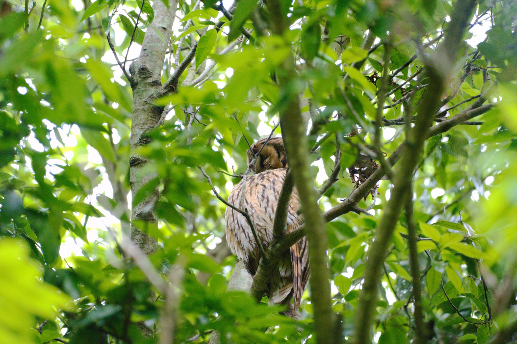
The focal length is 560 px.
[INFO] estimated 3D distance, the spot at pixel x=497, y=49 to the owl at x=263, y=224 (centimeters): 60.5
[INFO] the owl at x=263, y=224 camera depth (centimeters): 114.3
[INFO] 3D distance between the spot at pixel x=269, y=146 and the spot at pixel x=73, y=89 (centimeters): 87.6
[INFO] the spot at pixel x=458, y=26 depth (from camera) (centimeters): 51.2
